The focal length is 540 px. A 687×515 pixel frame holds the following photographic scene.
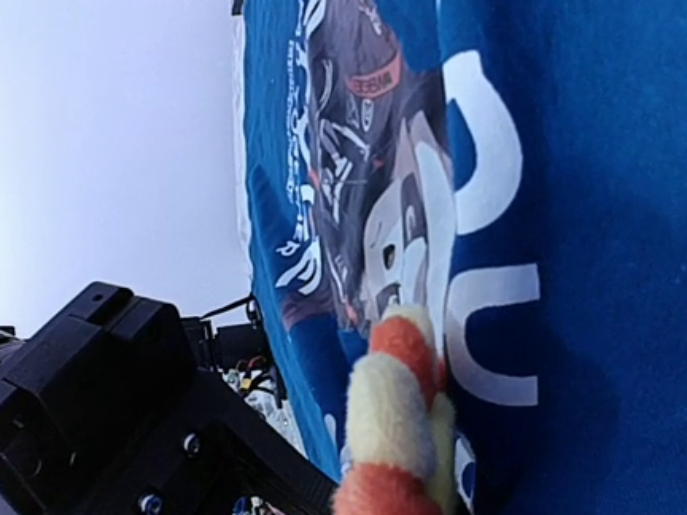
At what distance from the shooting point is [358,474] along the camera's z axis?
62mm

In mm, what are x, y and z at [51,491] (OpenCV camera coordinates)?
(-74, 58, 115)

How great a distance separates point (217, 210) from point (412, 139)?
0.74 m

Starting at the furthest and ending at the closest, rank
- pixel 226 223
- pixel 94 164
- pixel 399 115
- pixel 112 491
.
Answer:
1. pixel 226 223
2. pixel 94 164
3. pixel 399 115
4. pixel 112 491

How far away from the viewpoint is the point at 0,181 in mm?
719

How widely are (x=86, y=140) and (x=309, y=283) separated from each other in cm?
61.6

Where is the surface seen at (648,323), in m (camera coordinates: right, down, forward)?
(0.041, 0.009, 0.065)

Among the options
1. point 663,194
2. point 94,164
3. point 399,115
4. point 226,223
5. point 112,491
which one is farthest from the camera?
point 226,223

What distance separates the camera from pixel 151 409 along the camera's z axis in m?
0.14

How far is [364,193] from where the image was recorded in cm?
17.9

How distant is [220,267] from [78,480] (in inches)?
30.18

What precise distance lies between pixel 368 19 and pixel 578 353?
0.12m

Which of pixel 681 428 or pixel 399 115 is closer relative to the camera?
pixel 681 428

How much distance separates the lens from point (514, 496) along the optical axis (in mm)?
93

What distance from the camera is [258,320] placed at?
0.68 metres

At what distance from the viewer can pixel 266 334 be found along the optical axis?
668 millimetres

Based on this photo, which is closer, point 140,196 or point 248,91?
point 248,91

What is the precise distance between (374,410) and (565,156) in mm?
45

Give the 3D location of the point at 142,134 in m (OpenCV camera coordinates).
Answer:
(-0.304, -0.180, 0.763)

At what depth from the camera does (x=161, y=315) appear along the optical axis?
0.14 m

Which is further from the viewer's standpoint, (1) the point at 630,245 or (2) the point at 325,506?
(2) the point at 325,506

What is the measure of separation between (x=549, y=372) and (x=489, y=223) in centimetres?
2.7

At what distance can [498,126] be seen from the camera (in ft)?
0.27
